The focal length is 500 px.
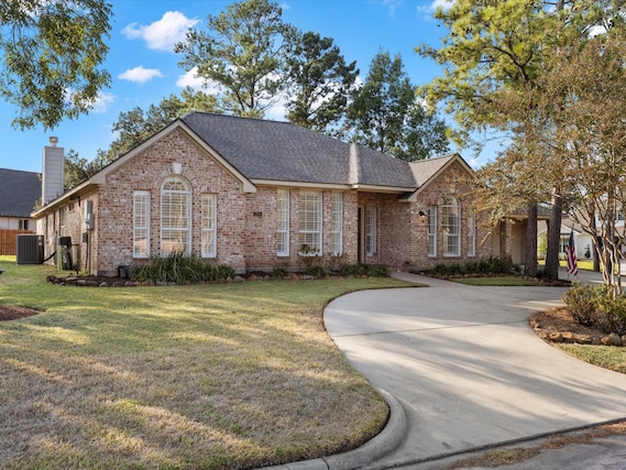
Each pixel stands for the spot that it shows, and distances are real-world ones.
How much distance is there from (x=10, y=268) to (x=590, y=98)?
2038cm

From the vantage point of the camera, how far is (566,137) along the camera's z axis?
9878 mm

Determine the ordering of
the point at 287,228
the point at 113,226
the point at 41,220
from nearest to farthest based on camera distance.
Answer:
the point at 113,226 → the point at 287,228 → the point at 41,220

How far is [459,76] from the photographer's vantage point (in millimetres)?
19653

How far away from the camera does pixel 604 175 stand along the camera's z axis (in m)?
9.62

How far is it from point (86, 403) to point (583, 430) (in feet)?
16.3

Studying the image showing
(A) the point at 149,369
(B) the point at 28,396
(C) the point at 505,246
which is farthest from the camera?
(C) the point at 505,246

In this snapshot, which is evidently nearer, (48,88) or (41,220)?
(48,88)

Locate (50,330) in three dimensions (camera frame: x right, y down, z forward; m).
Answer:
(-3.96, 1.44, 7.34)

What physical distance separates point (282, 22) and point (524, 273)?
26.4m

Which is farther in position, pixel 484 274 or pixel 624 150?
pixel 484 274

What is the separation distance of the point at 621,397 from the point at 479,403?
1999mm

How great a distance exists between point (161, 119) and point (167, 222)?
77.1 ft

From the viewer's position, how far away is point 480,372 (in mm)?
6671

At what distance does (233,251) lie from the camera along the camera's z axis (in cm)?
1626

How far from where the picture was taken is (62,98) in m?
10.1

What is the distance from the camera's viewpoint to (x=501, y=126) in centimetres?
1215

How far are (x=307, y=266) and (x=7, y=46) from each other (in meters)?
11.4

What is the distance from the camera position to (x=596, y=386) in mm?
6516

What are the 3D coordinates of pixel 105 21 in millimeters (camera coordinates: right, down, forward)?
(-4060, -4167, 9554)

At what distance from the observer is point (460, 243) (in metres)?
20.8

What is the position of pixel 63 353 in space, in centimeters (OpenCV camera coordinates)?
(-310, 148, 607)

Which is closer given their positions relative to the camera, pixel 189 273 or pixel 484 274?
pixel 189 273
